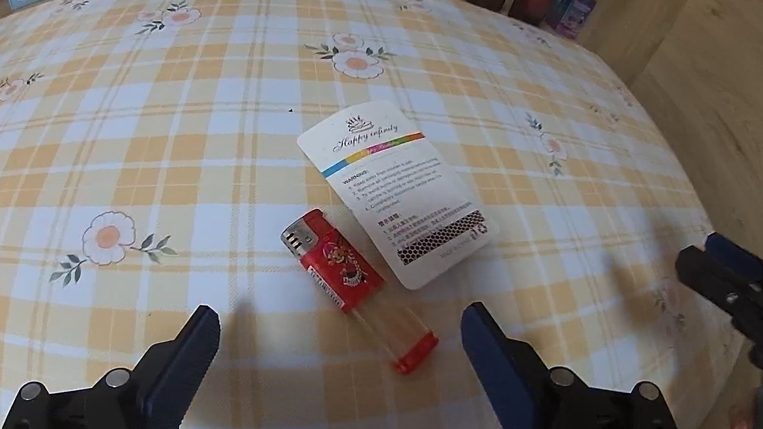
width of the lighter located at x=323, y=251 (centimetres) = 2.2
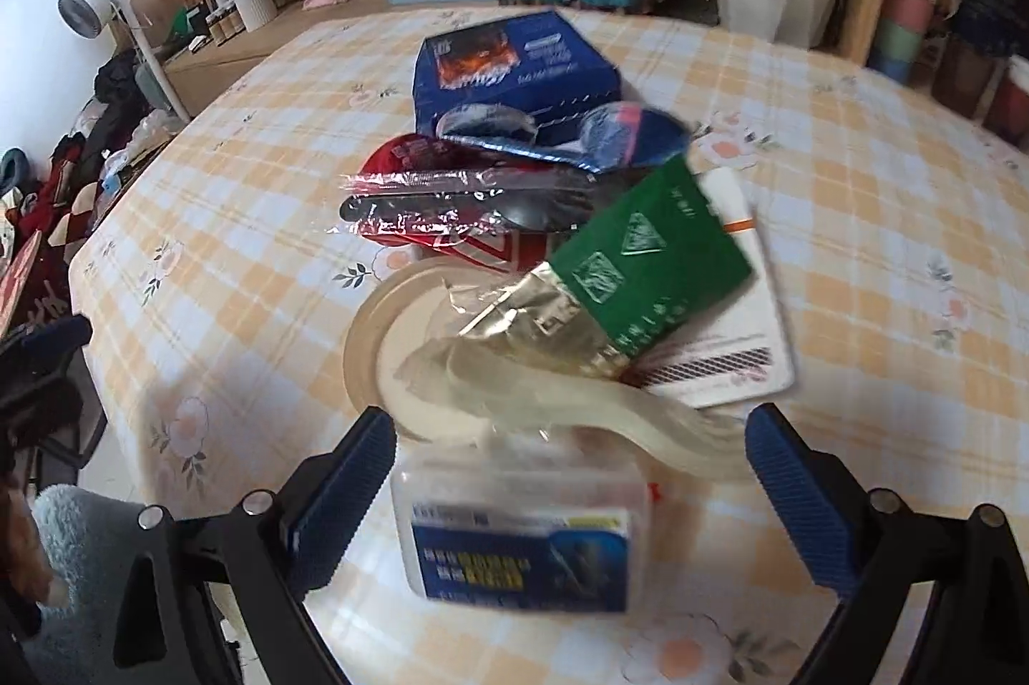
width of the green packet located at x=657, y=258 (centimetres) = 4.5
